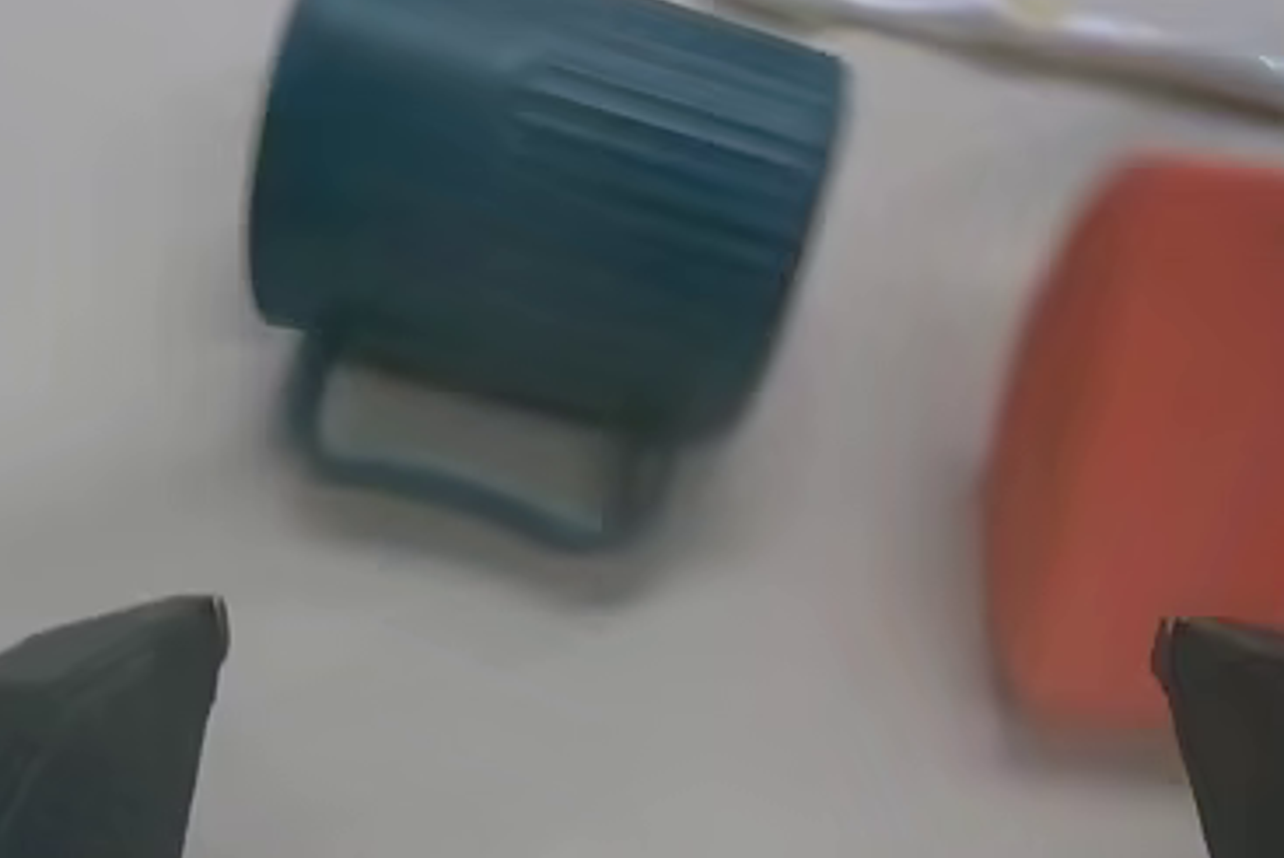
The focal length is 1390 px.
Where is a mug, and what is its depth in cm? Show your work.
Pixel: (537, 176)
Edges: (258, 162), (777, 330)
Size in pixels = sqrt((777 - 258)**2 + (330 - 162)**2) = 546 px
True size ~ 8.9 cm
Depth = focal length * true size / size in pixels = 1390 * 8.9 / 546 = 22.7 cm
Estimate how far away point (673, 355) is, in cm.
23.3
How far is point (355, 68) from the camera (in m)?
0.216
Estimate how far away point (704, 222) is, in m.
0.225
